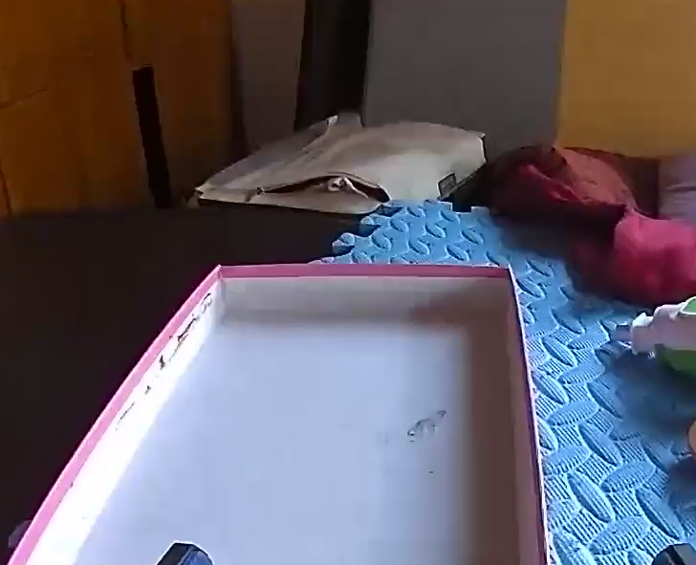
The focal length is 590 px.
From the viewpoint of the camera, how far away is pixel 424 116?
1.069 metres

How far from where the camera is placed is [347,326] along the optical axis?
356mm

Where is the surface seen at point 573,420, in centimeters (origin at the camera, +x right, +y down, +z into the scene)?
(11.0, 6.6, 26.7)

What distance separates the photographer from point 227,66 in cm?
148.5

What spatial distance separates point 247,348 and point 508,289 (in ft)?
0.521

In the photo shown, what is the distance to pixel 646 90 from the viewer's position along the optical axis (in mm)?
860

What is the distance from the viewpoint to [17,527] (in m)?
0.237

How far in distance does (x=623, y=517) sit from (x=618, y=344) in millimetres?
137

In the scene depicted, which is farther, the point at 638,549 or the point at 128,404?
the point at 128,404

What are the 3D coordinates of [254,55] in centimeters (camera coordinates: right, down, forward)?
(-26.4, -61.9, 150.5)

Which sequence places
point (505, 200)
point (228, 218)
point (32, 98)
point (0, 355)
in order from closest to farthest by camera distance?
point (0, 355) < point (505, 200) < point (228, 218) < point (32, 98)

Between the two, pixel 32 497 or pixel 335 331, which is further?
pixel 335 331

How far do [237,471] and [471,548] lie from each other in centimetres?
11.1

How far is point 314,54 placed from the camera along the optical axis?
1208 mm

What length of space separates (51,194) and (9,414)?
0.845m

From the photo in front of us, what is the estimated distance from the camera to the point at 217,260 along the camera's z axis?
0.518 meters

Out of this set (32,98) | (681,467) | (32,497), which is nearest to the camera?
(681,467)

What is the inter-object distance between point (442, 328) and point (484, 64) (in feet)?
2.606

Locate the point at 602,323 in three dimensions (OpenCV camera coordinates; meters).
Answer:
(0.159, 0.023, 0.343)

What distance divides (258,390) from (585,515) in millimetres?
177

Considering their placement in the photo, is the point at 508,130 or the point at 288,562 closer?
the point at 288,562

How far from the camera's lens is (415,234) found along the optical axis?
486 millimetres

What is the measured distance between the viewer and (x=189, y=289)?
471 millimetres
